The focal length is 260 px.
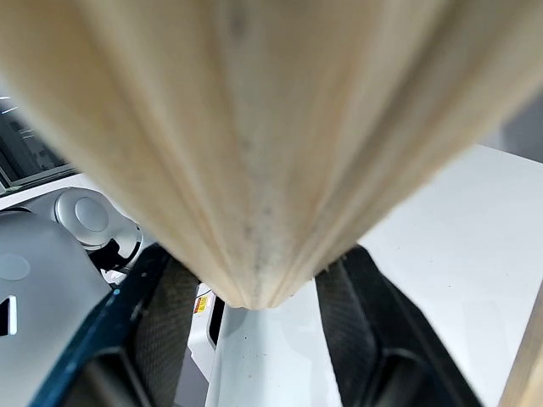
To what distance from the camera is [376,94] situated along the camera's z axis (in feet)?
0.203

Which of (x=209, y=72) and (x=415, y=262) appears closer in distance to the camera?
(x=209, y=72)

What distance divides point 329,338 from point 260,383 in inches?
12.67

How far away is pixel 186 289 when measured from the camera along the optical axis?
78mm

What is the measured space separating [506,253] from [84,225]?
586 millimetres

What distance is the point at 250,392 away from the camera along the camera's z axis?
1.104 ft

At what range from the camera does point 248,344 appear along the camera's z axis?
39.9 cm

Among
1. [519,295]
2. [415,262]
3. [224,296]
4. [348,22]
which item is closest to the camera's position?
[348,22]

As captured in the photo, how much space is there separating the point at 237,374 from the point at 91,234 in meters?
0.264

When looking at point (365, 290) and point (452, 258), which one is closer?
point (365, 290)

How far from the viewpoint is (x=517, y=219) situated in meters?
0.462

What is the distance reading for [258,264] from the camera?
6.8 centimetres

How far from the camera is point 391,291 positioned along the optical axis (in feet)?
0.197

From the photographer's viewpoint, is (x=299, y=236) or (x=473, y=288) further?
(x=473, y=288)

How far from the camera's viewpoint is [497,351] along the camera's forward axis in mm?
291

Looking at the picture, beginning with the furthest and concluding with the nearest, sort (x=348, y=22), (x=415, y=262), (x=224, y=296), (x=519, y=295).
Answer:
(x=415, y=262), (x=519, y=295), (x=224, y=296), (x=348, y=22)

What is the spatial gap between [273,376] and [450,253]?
0.351m

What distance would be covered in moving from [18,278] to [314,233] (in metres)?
0.221

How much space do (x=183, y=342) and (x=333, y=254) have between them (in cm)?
5.8

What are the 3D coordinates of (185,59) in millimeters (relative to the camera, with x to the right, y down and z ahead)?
(-20, -39, 64)

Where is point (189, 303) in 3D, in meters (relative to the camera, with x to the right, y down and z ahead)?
(-0.026, 0.028, 0.085)

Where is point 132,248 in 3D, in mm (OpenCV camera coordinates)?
(-162, 37, 312)

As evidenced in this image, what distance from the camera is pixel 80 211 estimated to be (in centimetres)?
27.2
